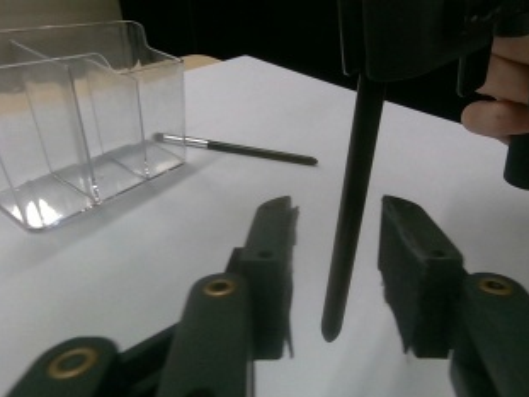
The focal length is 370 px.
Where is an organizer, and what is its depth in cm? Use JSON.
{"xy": [62, 94], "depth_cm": 20.1}
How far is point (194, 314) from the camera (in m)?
0.063
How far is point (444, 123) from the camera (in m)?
0.475
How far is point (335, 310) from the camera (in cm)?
12.5
